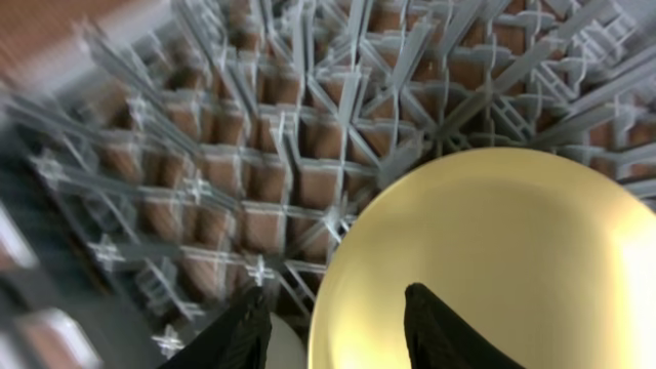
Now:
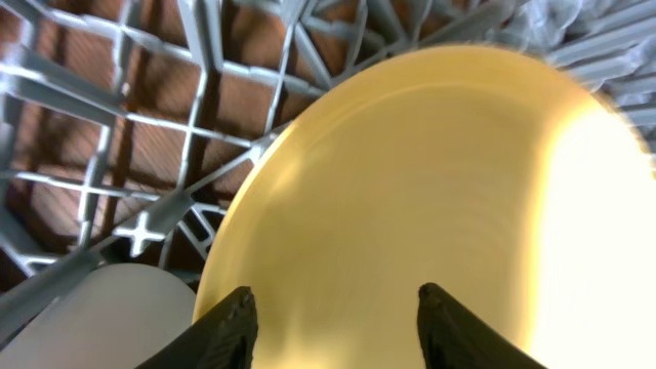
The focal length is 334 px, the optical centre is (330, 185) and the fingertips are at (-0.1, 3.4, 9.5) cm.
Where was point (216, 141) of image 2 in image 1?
[304, 220]
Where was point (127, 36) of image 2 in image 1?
[243, 160]
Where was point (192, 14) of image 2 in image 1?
[280, 142]
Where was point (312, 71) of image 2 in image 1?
[364, 157]
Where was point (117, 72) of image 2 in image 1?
[238, 184]
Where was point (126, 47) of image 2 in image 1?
[243, 168]
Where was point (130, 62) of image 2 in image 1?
[245, 176]
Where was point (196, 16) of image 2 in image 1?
[285, 143]
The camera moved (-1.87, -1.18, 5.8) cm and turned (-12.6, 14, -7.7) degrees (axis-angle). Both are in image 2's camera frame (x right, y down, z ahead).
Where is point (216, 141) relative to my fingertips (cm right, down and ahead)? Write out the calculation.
In image 1: (304, 220)
Lens distortion: small
With the camera's turn undone = (304, 220) rotated by (12.6, -14, 7.7) degrees = (219, 136)
Parallax in y = 136 - 141 = -5 px, too small to triangulate
Estimated depth ≈ 18.3 cm
Right of the camera = (x - centre x) × depth / focal length = (216 - 330) × 18.3 / 334 = -6.2 cm
Down from the camera = (y - centre y) × depth / focal length = (141 - 185) × 18.3 / 334 = -2.4 cm
Offset = (right, down, depth) - fingertips = (-6.2, -2.4, 18.3) - (-0.1, 3.4, 9.5) = (-6.1, -5.8, 8.8) cm
If I closed now, would that point be between the fingertips? no
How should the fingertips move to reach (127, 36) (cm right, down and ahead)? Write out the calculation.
In image 1: (243, 160)
Lens distortion: small, but the point shifts too little to triangulate reliably
Estimated depth ≈ 16.0 cm
Right of the camera ≈ -9.9 cm
Down from the camera ≈ -7.2 cm
Offset = (right, down, depth) - fingertips = (-9.9, -7.2, 16.0) - (-0.1, 3.4, 9.5) = (-9.8, -10.6, 6.5) cm
If I closed now, would that point be between the fingertips? no
